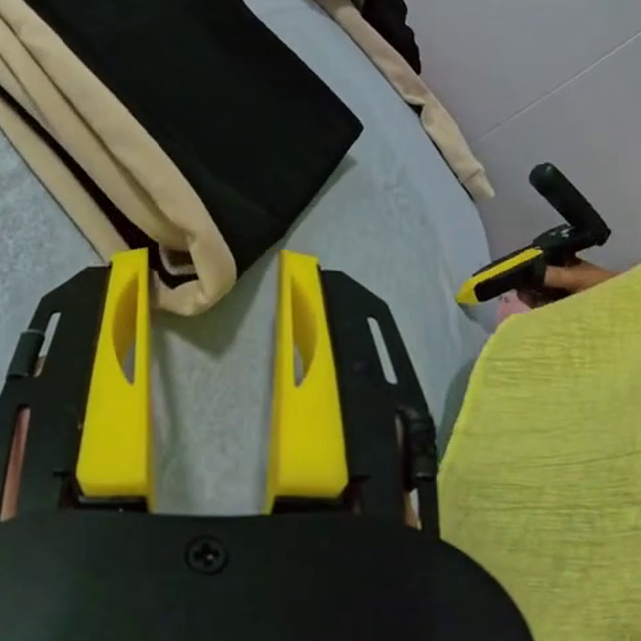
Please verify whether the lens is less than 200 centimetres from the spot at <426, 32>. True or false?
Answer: true
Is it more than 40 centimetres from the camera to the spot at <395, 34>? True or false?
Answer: true
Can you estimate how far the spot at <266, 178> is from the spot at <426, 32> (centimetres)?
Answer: 109.7 centimetres
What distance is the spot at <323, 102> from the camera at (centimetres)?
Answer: 36.7 centimetres
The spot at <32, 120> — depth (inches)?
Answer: 5.4 inches
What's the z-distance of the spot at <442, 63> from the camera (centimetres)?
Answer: 101.7 centimetres
